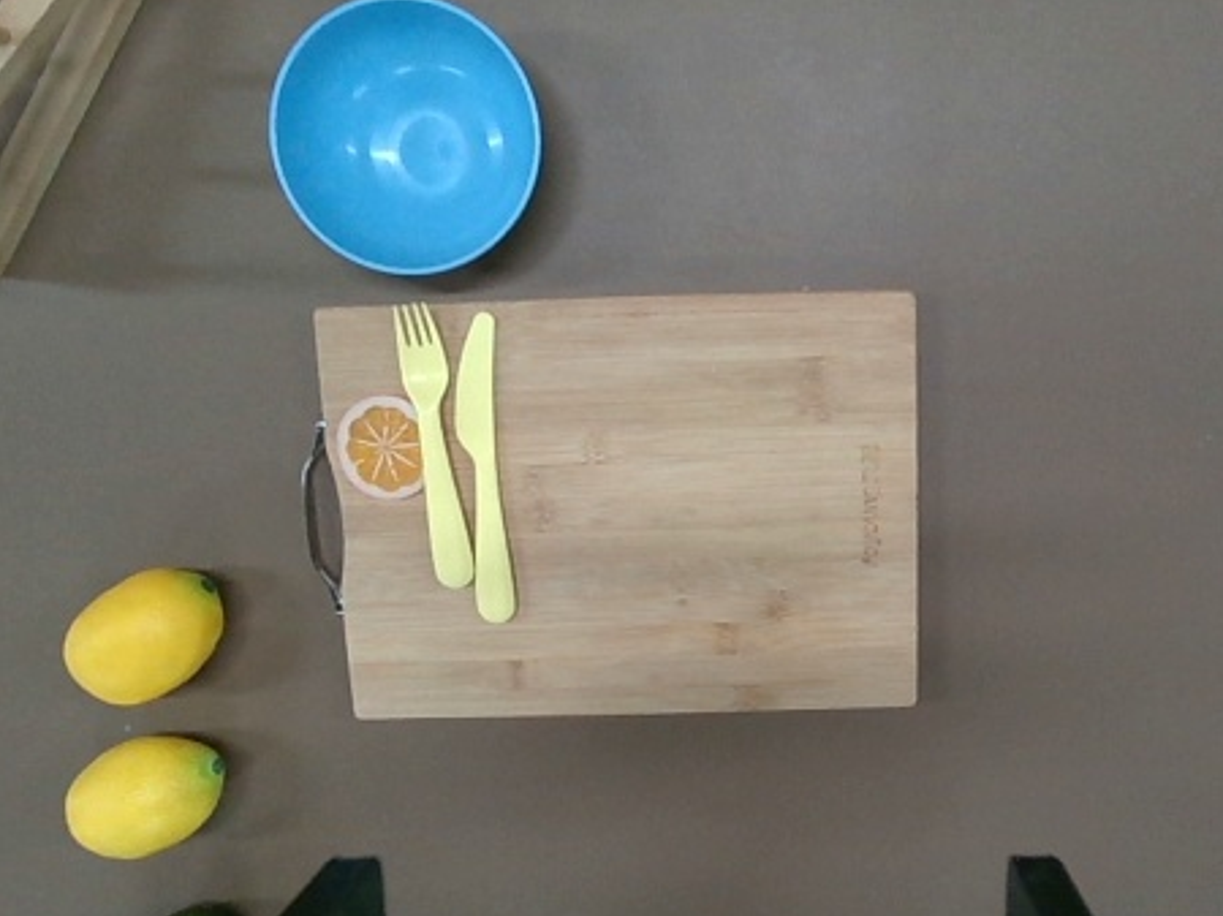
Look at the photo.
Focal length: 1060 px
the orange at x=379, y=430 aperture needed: 5cm
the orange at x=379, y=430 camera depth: 58cm
